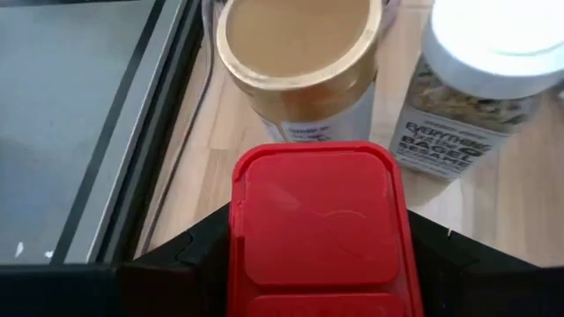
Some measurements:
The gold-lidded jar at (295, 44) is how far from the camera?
90mm
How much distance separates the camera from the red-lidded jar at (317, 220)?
69mm
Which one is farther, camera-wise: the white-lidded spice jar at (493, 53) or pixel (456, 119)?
Pixel (456, 119)
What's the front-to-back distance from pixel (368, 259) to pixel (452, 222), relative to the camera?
102mm
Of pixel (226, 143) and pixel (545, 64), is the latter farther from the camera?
No
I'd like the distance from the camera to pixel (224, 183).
208mm
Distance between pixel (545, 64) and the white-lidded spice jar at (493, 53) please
12mm
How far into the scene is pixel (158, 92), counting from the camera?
231mm
